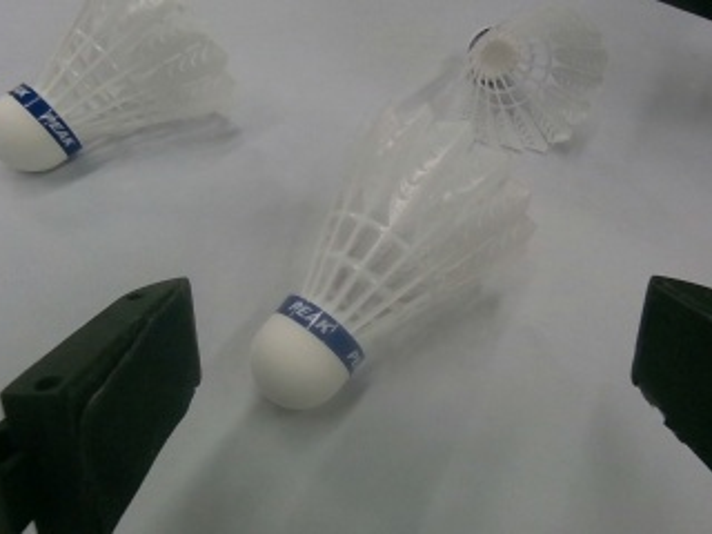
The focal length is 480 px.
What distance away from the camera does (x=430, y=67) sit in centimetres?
26.6

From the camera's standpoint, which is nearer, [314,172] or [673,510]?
[673,510]

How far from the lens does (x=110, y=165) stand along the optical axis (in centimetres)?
18.1

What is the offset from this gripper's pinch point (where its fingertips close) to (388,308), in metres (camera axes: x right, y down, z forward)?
(-0.003, 0.003, 0.012)

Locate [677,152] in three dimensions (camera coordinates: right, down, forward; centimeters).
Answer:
(16.7, -6.0, 24.6)

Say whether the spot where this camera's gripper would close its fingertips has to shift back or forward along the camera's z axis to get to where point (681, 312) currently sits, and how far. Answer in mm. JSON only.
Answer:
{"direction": "back", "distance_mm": 39}

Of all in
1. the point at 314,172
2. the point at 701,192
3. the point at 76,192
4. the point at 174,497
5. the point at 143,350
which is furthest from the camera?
the point at 701,192

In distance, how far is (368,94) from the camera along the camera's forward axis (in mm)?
239

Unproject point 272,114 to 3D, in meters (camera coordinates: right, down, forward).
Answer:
(-0.037, -0.068, 0.216)

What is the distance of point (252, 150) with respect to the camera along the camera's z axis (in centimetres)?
19.9

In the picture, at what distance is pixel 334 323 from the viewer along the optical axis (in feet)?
0.39

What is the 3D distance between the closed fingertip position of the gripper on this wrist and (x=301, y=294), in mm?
30

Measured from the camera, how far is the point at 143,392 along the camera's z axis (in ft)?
0.23

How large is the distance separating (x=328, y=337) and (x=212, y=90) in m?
0.12

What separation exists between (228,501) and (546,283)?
12.6 centimetres

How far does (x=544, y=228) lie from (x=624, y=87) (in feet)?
0.50

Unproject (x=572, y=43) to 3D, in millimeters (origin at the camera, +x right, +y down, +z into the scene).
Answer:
(95, -98, 208)

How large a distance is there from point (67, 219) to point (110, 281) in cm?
3.2

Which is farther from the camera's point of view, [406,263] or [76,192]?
[76,192]

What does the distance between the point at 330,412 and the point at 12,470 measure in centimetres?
8.5

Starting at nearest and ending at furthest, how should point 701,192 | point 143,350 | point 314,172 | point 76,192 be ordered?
point 143,350 → point 76,192 → point 314,172 → point 701,192

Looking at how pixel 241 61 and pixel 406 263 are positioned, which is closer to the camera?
pixel 406 263

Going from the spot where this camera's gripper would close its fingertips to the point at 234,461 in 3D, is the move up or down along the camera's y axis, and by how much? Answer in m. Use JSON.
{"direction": "down", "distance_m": 0.041}

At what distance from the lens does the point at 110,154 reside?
18.4 cm

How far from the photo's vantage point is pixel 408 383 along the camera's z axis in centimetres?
14.1

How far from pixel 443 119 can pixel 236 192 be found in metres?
0.11

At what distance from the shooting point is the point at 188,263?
158 millimetres
